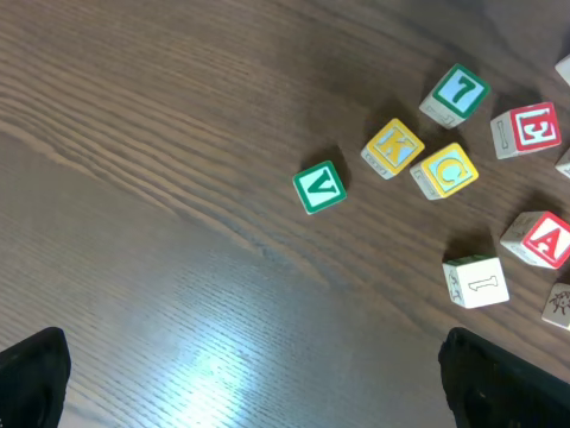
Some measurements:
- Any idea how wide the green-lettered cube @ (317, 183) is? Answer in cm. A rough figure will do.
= 3
